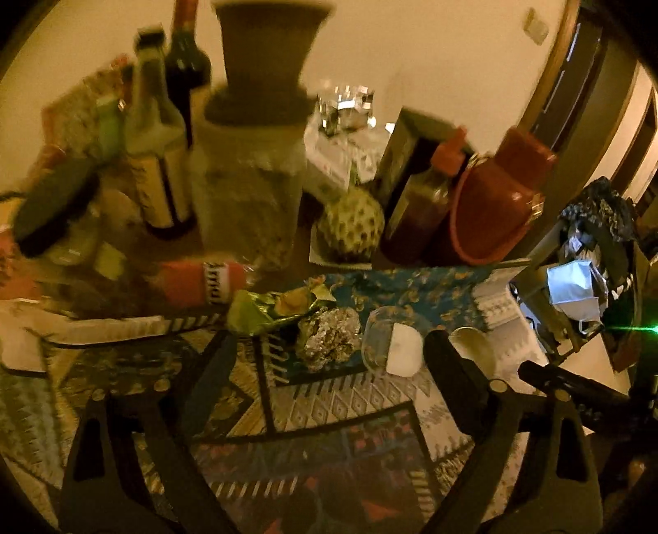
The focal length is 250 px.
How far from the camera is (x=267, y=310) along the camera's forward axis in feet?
0.599

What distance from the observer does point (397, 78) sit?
1.154 ft

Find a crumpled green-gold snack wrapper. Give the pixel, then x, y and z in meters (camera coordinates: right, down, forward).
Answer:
(280, 310), at (-0.037, 0.035, 0.185)

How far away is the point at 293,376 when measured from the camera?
0.196 m

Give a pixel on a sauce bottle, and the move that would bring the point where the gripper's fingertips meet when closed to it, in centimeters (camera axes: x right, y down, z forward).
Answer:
(428,201), offset (10.1, -9.9, 10.9)

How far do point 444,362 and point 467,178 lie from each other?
8.69 inches

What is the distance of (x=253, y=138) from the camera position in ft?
0.470

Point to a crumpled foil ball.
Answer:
(329,339)

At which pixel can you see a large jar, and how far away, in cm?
(251, 197), 17.8 cm

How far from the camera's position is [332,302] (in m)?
0.197

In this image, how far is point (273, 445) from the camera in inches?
6.07

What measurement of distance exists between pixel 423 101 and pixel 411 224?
0.325 metres

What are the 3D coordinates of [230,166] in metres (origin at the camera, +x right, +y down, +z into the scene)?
(-0.068, -0.067, 0.154)

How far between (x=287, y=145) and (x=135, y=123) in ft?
0.507

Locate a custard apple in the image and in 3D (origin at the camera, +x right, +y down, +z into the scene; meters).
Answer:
(354, 226), at (0.024, -0.036, 0.242)

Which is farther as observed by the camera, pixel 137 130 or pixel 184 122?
pixel 184 122

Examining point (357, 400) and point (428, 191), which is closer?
point (357, 400)

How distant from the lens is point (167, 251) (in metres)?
0.245

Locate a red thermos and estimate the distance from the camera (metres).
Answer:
[502, 197], 0.200 metres

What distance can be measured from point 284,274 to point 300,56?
20.3 centimetres

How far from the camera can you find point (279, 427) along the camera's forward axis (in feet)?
0.544

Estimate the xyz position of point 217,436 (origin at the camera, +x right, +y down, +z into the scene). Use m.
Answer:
(-0.088, 0.135, 0.148)
